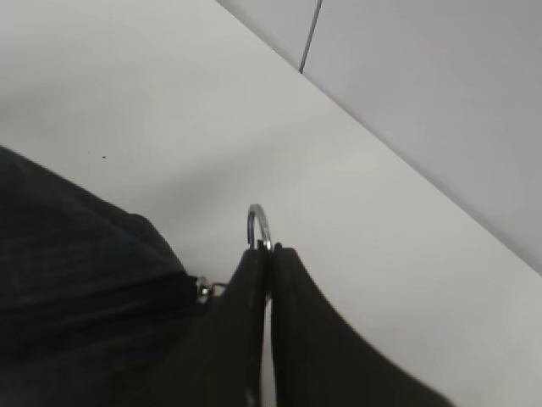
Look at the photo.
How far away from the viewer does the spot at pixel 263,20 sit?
0.539 m.
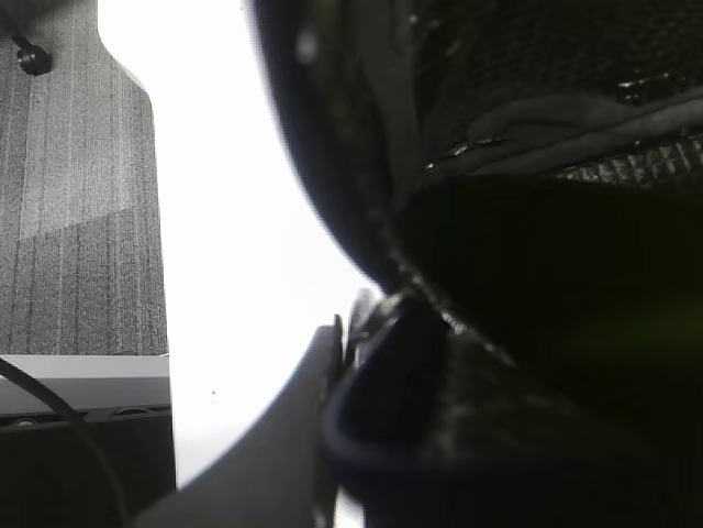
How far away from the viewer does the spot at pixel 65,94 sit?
1.439 m.
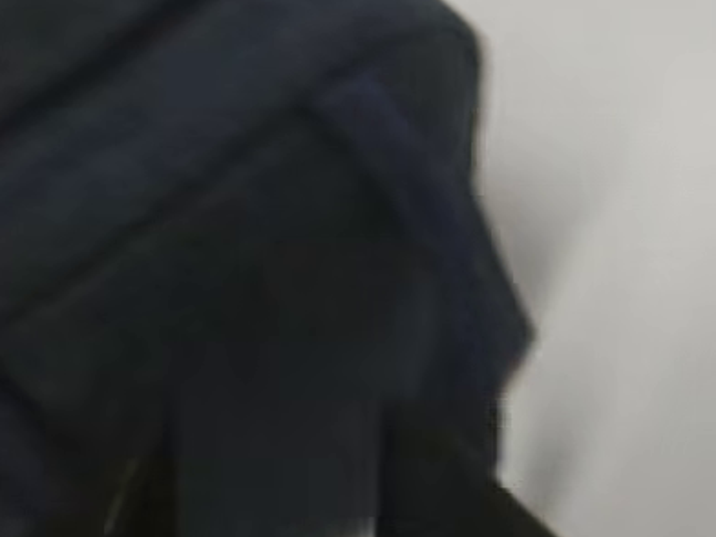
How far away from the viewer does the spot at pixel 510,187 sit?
0.417 m.
